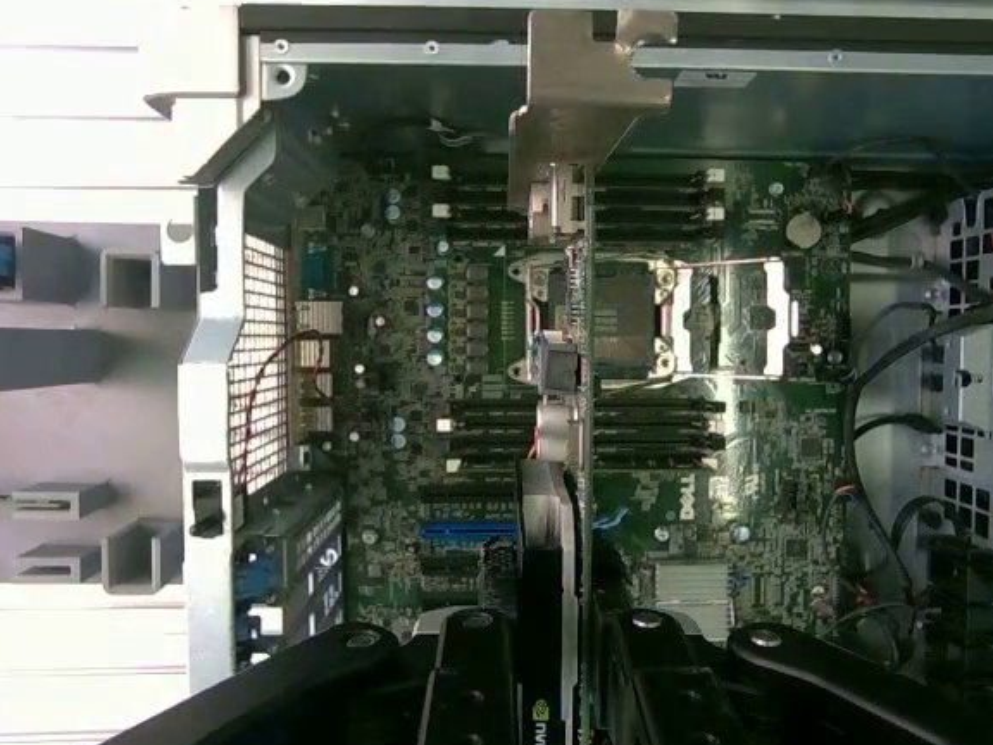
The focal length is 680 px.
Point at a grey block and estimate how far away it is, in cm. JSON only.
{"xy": [140, 554], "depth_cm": 37.0}
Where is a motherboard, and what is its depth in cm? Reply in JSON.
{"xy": [431, 300], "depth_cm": 37.5}
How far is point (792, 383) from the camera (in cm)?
38.5
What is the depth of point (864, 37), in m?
0.229
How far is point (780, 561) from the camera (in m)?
0.388
